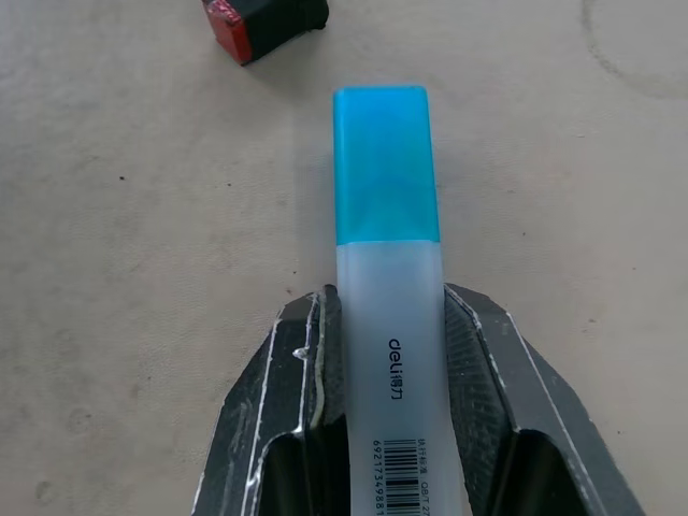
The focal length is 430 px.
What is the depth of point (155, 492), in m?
0.10
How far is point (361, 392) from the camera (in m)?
0.09
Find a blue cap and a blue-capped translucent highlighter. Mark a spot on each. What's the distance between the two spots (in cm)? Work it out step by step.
Blue cap: at (385, 198), depth ≈ 9.6 cm
Blue-capped translucent highlighter: at (402, 445), depth ≈ 8.4 cm
Offset in the image plane ≈ 5.1 cm
Depth offset = 9.6 − 8.4 = 1.2 cm
Straight-line distance = √(offset in the image plane² + depth offset²) = √(5.1² + 1.2²) = 5.2 cm
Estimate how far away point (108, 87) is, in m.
0.12
